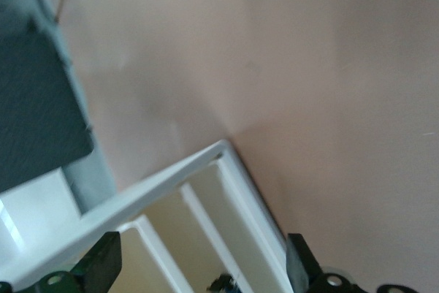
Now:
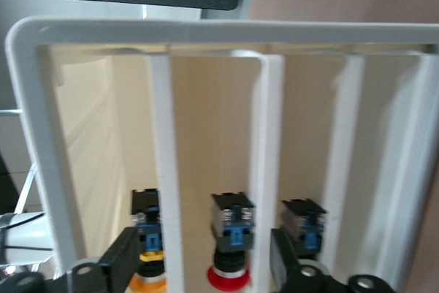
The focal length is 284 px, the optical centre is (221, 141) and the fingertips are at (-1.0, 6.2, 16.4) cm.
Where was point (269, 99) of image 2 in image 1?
[151, 241]
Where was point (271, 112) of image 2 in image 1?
[157, 247]
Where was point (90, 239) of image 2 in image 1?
out of view
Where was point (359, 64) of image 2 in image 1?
[188, 187]
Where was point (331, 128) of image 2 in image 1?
[201, 225]
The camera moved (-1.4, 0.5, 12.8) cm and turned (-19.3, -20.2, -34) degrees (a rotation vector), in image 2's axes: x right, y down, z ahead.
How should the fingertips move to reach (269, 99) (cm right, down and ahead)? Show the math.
Same point in image 1: (151, 241)
Lens distortion: small
Corrected for the turn = (151, 241) rotated by (19.3, 20.2, 34) degrees = (235, 121)
Shift in x = 235 - 269 = -34 px
Pixels from centre = 235 - 221 = 14 px
Depth = (focal length × move right - pixels from centre × move ahead) / shift = (284 × (-1.4) - 14 × 12.8) / (-34) = (-397.6 - 179.2) / (-34) = -576.8 / (-34) = 17.0 cm
Right of the camera = (x - centre x) × depth / focal length = (269 - 221) × 17.0 / 284 = 2.9 cm
Down from the camera = (y - centre y) × depth / focal length = (99 - 141) × 17.0 / 284 = -2.5 cm
Offset = (right, down, depth) - fingertips = (2.9, -2.5, 17.0) - (-1.0, 6.2, 16.4) = (3.9, -8.7, 0.6) cm
Between the fingers? no
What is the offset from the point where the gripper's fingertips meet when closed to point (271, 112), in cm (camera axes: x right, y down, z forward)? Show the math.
Same point in image 1: (157, 247)
Lens distortion: small
Corrected for the turn = (157, 247) rotated by (19.3, 20.2, 34) degrees = (237, 128)
Shift in x = 237 - 271 = -34 px
Pixels from centre = 237 - 221 = 16 px
Depth = (focal length × move right - pixels from centre × move ahead) / shift = (284 × (-1.4) - 16 × 12.8) / (-34) = (-397.6 - 204.8) / (-34) = -602.4 / (-34) = 17.7 cm
Right of the camera = (x - centre x) × depth / focal length = (271 - 221) × 17.7 / 284 = 3.1 cm
Down from the camera = (y - centre y) × depth / focal length = (112 - 141) × 17.7 / 284 = -1.8 cm
Offset = (right, down, depth) - fingertips = (3.1, -1.8, 17.7) - (-1.0, 6.2, 16.4) = (4.1, -8.0, 1.3) cm
Between the fingers? no
